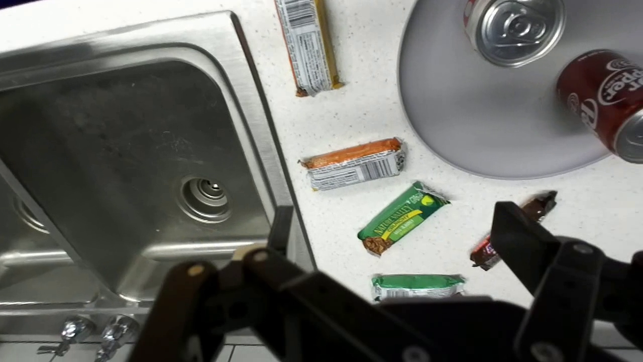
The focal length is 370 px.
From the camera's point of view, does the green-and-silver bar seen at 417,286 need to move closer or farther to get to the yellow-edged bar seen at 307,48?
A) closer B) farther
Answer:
A) closer
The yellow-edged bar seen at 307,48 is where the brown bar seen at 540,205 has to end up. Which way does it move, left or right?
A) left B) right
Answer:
A) left
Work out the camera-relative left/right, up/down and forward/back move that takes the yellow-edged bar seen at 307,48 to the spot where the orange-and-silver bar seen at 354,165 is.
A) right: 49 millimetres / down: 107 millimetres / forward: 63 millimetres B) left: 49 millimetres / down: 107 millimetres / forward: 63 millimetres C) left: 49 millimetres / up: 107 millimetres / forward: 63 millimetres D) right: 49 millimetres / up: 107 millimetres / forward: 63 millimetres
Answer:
A) right: 49 millimetres / down: 107 millimetres / forward: 63 millimetres
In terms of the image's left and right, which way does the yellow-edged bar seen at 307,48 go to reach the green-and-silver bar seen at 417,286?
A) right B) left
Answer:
A) right
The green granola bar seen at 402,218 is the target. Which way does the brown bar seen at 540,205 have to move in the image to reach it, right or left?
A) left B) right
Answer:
A) left
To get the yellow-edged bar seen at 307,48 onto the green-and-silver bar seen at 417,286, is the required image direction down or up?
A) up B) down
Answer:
B) down
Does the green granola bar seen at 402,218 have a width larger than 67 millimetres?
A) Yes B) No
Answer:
B) No
